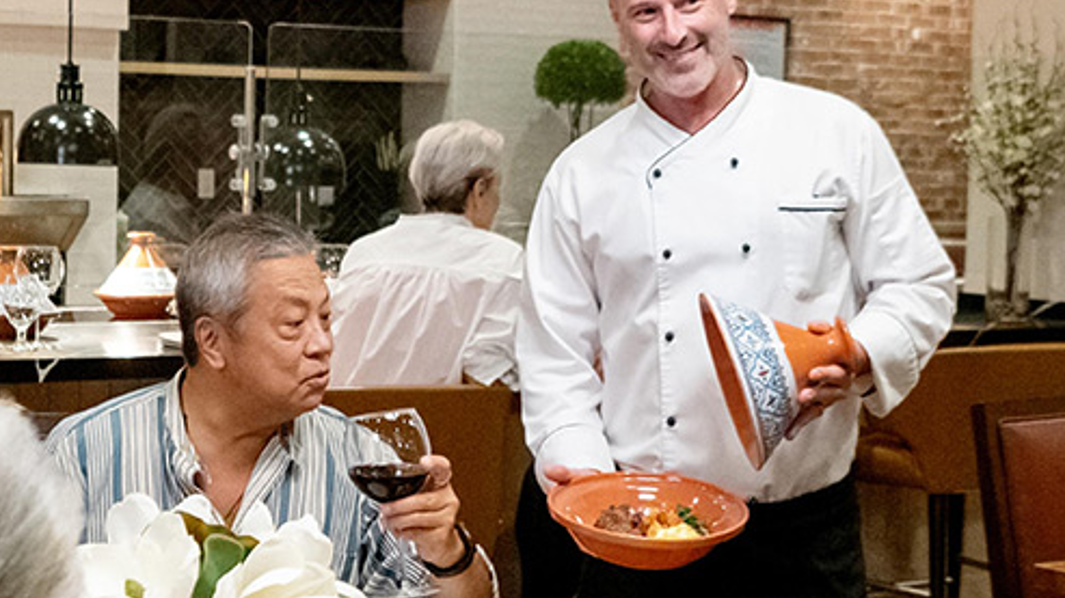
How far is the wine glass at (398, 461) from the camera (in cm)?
240.2
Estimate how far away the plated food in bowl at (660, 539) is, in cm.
269.3
